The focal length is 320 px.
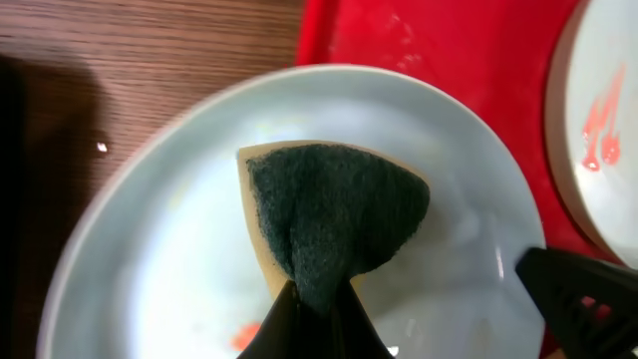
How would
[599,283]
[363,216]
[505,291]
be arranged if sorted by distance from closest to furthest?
[363,216] → [599,283] → [505,291]

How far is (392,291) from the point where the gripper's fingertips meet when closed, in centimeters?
6.1

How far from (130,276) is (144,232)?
18 mm

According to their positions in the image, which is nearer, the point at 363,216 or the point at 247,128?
the point at 363,216

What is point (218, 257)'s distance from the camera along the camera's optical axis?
130 mm

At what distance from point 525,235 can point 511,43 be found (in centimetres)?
9.1

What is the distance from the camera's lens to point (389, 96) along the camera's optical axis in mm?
133

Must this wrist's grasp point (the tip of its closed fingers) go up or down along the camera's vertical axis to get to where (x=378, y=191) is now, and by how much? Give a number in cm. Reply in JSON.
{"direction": "up", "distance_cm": 3.0}

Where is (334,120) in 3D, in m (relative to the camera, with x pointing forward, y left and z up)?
(0.131, -0.006, 0.024)

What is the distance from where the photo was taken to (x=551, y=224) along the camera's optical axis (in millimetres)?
163

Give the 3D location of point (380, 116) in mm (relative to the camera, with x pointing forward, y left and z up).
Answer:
(134, -25, 27)

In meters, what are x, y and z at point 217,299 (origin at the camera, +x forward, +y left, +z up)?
(0.130, 0.041, -0.048)

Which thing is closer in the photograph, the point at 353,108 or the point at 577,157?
the point at 353,108

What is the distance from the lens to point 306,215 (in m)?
0.091

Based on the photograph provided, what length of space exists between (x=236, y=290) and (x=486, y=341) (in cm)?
11.1

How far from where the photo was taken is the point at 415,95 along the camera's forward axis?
5.22 inches

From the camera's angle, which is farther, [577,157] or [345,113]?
[577,157]

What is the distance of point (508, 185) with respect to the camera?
0.135 metres

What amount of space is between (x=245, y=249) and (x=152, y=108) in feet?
0.225

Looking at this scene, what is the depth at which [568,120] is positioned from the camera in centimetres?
15.4

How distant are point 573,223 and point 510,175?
6.6cm

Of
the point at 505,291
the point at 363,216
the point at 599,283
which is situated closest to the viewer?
the point at 363,216

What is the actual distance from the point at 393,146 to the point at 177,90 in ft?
0.302

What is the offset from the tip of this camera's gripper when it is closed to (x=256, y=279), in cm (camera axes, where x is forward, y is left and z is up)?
(3.6, 2.5, -0.7)

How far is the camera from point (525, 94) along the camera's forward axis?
157mm

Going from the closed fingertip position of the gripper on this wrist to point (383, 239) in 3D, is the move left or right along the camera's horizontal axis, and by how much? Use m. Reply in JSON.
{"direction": "right", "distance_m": 0.021}

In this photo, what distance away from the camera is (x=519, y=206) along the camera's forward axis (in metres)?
0.137
